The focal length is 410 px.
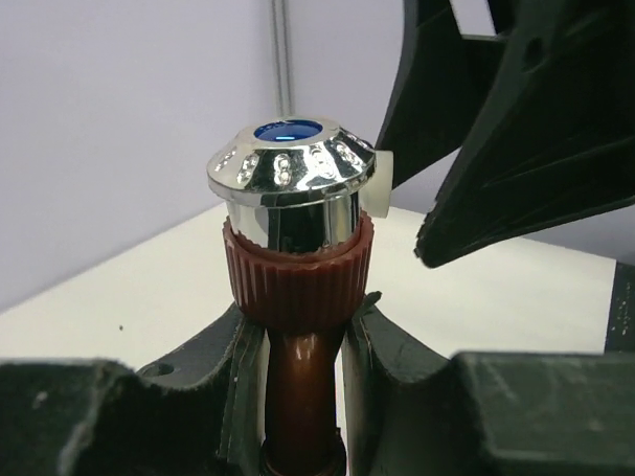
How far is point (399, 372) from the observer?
67 millimetres

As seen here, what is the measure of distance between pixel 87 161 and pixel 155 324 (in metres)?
0.282

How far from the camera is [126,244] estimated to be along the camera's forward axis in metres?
0.711

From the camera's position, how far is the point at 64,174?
598 millimetres

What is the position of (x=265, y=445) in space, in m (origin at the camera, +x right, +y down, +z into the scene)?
(-0.014, 0.056, 0.110)

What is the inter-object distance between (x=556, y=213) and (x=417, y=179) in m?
0.697

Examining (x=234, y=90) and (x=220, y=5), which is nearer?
(x=220, y=5)

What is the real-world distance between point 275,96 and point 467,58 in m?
0.775

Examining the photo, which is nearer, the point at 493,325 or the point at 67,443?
the point at 67,443

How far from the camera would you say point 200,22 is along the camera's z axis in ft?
2.358

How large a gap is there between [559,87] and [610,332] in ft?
1.613

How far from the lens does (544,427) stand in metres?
0.031

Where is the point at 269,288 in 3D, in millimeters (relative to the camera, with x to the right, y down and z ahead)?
(-12, 12, 99)

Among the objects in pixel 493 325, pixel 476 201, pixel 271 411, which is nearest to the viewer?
pixel 271 411

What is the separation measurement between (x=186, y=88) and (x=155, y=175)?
165mm

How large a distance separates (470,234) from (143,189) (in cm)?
67.1

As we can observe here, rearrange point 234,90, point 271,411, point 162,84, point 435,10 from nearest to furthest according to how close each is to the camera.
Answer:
point 271,411 → point 435,10 → point 162,84 → point 234,90

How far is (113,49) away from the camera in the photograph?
23.97 inches

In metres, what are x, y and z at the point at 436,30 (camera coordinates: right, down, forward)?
(0.058, -0.100, 0.199)

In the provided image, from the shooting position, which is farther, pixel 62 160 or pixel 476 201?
pixel 62 160

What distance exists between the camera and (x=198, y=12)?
0.709m

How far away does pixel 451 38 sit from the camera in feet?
0.661

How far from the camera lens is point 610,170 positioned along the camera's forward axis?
0.142 meters
